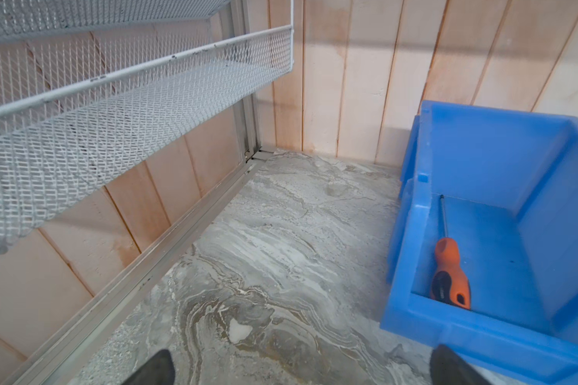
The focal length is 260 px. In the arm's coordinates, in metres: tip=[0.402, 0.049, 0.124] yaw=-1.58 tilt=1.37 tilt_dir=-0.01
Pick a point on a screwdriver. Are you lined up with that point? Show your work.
Screwdriver: pixel (452, 272)
Where the gripper would land if it went straight down: below the picture
Error right in the picture ≈ 0.129 m
Error up in the picture ≈ 0.099 m
Picture right, in the arm's axes = (cos(yaw), sin(yaw)) = (cos(-1.58), sin(-1.58)) = (-0.009, -1.000)
Picture up, in the arm's axes = (-sin(yaw), cos(yaw)) = (1.000, -0.009)
Move = error right × picture right + error up × picture up = 0.129 × (-0.009, -1.000) + 0.099 × (1.000, -0.009) = (0.098, -0.130) m
New position = tip + move = (0.402, 0.049) + (0.098, -0.130) = (0.500, -0.081) m
Length of the move = √(0.098² + (-0.130)²) = 0.163 m
Lined up (within 0.02 m)? 0.163 ≥ 0.02, so no
